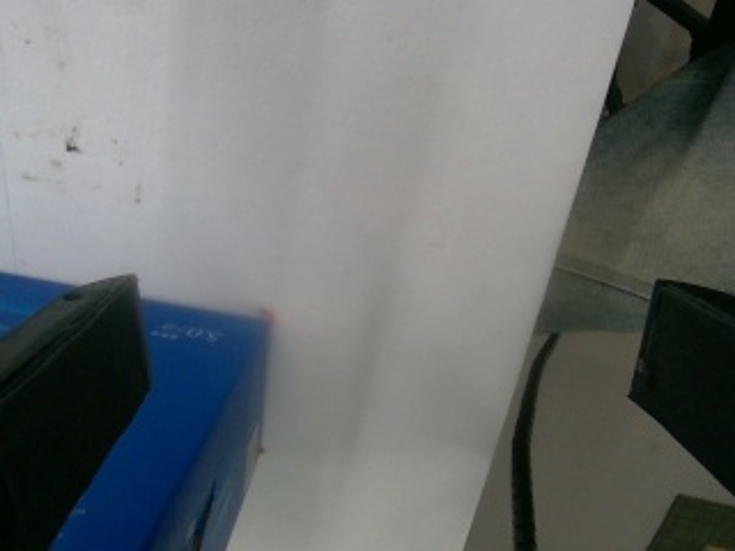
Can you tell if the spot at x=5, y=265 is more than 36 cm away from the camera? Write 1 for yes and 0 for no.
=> 0
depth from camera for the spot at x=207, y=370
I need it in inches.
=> About 8.9 in.
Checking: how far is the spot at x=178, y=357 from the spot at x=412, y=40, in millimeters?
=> About 181 mm.
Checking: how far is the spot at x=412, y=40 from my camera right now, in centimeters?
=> About 22.4 cm.
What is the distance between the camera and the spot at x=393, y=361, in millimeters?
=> About 281 mm.
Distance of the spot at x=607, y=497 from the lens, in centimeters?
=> About 105.0 cm.
